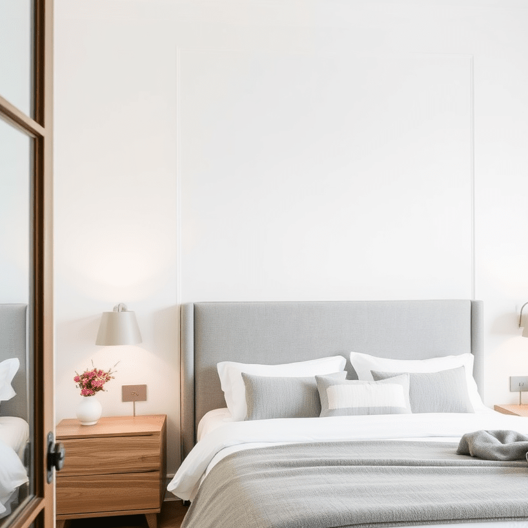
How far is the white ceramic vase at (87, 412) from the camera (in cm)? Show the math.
Opposite edges: (89, 396), (89, 425)
True span ~ 15.7 cm
Span in pixels = 425 - 396 = 29 px
Focal length ~ 680 px
Depth = focal length * true span / span in pixels = 680 * 15.7 / 29 = 368.1 cm
